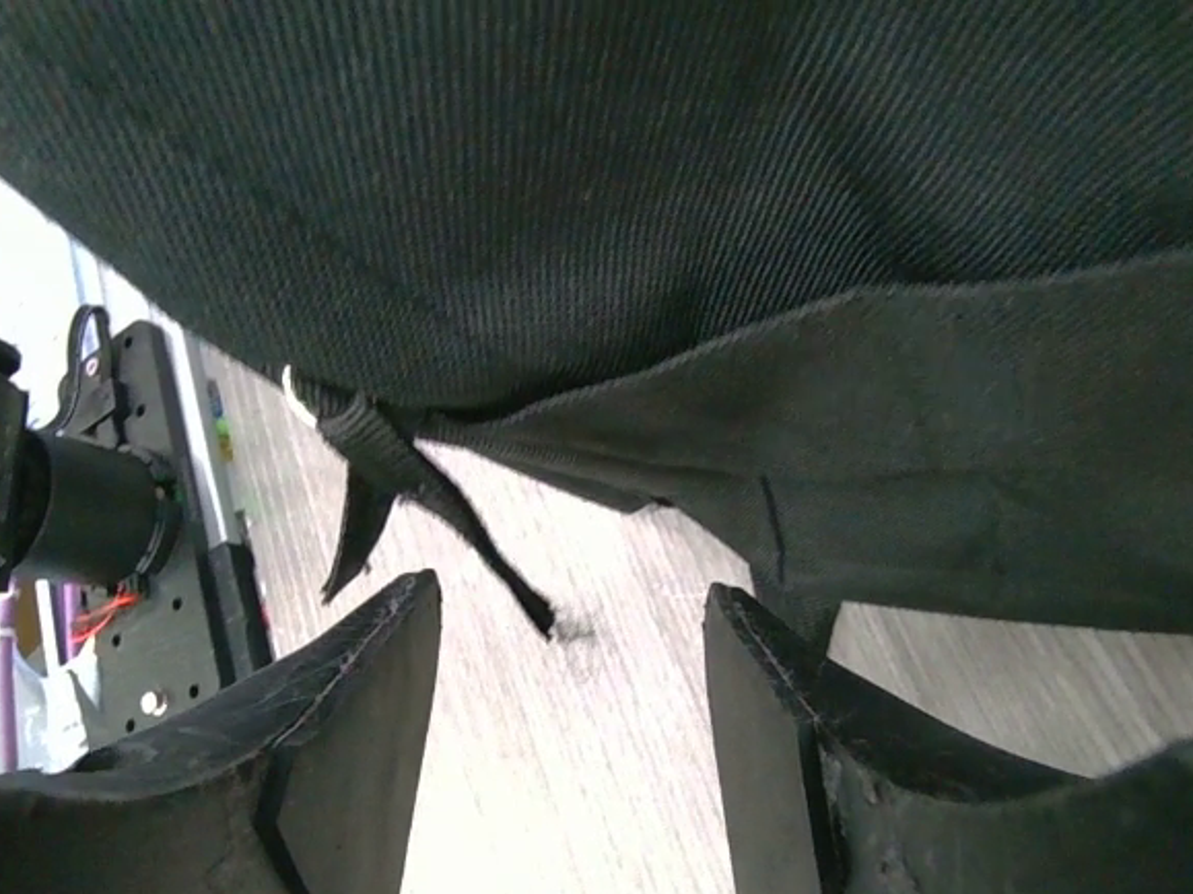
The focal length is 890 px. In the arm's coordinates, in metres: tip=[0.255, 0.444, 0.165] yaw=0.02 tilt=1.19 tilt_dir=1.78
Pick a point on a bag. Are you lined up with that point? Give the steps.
Bag: pixel (777, 227)
Going straight down, the gripper lands at: (774, 662)
Gap right in the image ≈ 0.048 m
Gap up in the image ≈ 0.034 m
Image right, in the arm's axes = (cos(yaw), sin(yaw)) = (cos(0.02), sin(0.02)) = (1.000, 0.020)
Image up, in the arm's axes = (-sin(yaw), cos(yaw)) = (-0.020, 1.000)
Move = gap right * image right + gap up * image up = 0.048 * (1.000, 0.020) + 0.034 * (-0.020, 1.000) = (0.047, 0.035) m
Target = tip + move = (0.255, 0.444) + (0.047, 0.035) = (0.302, 0.479) m
Distance to move = sqrt(0.047^2 + 0.035^2) = 0.059 m
Lined up (within 0.02 m)? 0.059 >= 0.02, so no
